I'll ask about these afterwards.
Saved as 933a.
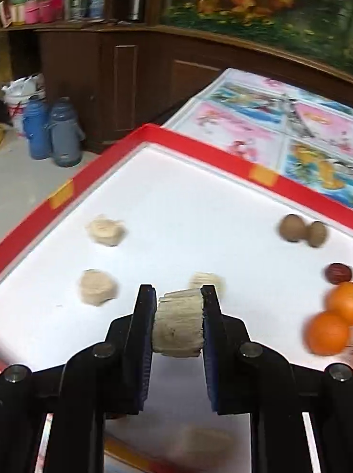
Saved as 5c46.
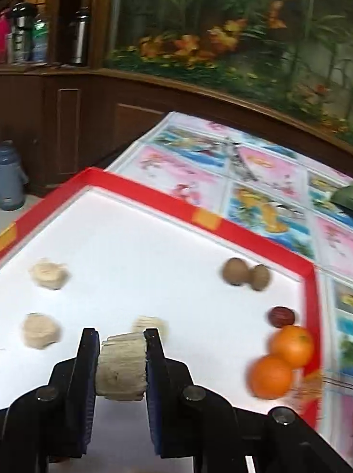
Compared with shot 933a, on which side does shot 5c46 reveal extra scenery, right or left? right
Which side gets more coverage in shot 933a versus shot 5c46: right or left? left
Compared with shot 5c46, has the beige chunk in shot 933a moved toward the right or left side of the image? right
